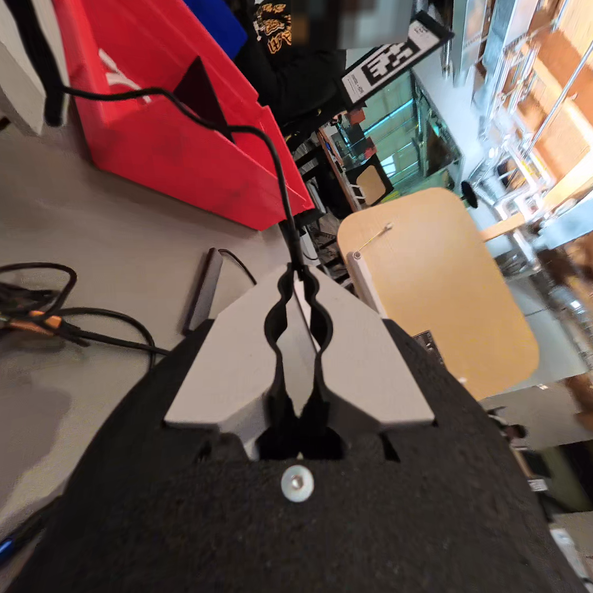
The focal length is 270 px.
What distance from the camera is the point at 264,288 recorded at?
0.112 metres

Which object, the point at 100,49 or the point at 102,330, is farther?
the point at 100,49

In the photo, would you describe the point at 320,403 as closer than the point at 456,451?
No

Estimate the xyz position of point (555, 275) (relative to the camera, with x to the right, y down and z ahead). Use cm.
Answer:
(462.2, -37.8, 476.4)

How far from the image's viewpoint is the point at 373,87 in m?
0.815

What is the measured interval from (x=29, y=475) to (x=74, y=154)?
0.766 feet

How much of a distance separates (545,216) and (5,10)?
5.249 meters

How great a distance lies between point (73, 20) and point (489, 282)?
22.75 inches

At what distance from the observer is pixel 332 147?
9.624ft

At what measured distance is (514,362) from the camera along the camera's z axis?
1.367 feet

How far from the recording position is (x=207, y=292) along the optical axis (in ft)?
0.931

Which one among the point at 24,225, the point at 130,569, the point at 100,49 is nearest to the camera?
the point at 130,569

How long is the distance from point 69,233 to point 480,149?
592.2 centimetres

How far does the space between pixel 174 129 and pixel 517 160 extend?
5.499 m

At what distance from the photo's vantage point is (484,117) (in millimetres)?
4160

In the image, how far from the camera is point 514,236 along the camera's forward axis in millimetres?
4380

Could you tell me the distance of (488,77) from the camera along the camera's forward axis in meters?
3.688

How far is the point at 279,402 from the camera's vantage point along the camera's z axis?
0.076 m

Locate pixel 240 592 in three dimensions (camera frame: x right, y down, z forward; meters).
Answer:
(-0.008, 0.042, 0.039)

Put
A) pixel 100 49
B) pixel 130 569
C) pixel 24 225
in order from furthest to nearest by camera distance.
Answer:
pixel 100 49, pixel 24 225, pixel 130 569

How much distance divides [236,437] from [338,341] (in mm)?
41

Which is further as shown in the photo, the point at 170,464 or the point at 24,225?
the point at 24,225

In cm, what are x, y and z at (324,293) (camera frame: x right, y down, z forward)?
(1.2, -0.1, 10.9)
